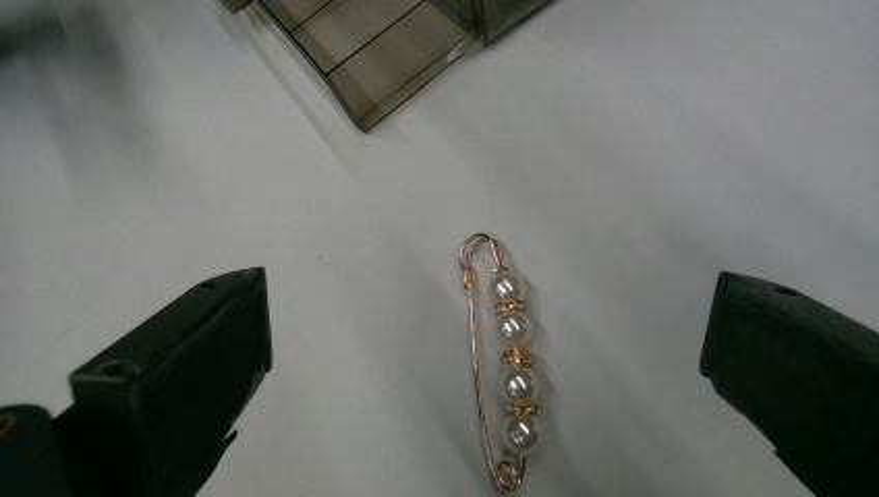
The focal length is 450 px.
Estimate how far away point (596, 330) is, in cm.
13.3
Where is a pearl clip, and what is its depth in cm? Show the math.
Location: (521, 388)
Edges: (471, 365), (533, 357)
Size in pixels = sqrt((533 - 471)^2 + (365 - 357)^2) = 63 px
Real size: about 1.9 cm
Distance from the camera = focal length * real size / size in pixels = 450 * 1.9 / 63 = 13.6 cm
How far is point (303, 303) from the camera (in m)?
0.159
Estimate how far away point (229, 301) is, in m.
0.065
